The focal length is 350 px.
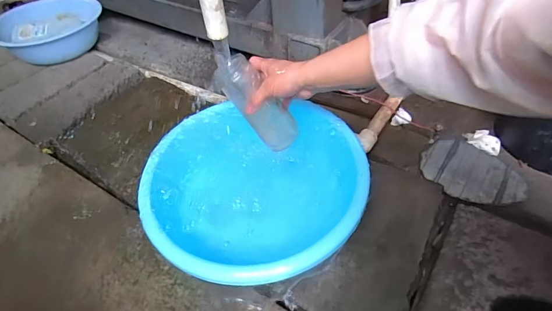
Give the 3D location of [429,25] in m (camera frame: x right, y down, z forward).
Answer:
(0.161, -0.137, 0.364)

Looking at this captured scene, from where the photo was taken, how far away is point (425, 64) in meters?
0.384

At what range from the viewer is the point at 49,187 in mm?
791

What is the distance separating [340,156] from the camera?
59.6 cm

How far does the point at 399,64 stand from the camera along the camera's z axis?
0.401 meters

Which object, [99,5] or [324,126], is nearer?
[324,126]

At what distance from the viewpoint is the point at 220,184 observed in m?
0.573

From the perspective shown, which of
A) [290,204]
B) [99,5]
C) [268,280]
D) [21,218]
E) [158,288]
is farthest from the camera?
[99,5]

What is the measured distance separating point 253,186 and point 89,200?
0.424m

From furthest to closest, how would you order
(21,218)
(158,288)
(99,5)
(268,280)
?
(99,5)
(21,218)
(158,288)
(268,280)

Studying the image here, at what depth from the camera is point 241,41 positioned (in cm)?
93.3

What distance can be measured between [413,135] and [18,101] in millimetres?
1084

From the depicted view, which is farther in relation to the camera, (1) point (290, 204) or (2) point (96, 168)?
(2) point (96, 168)

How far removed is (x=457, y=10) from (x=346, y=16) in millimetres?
563

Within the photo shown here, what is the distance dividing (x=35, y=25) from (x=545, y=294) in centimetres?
149.0

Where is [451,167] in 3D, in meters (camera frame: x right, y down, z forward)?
(0.374, 0.025, 0.739)

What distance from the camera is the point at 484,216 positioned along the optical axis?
65.0cm

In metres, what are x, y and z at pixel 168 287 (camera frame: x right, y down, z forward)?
(-0.192, 0.236, 0.619)

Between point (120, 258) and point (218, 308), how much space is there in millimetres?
223

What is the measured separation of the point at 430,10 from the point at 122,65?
97.3 centimetres

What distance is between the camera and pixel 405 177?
28.90 inches

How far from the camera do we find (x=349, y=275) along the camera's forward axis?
593mm
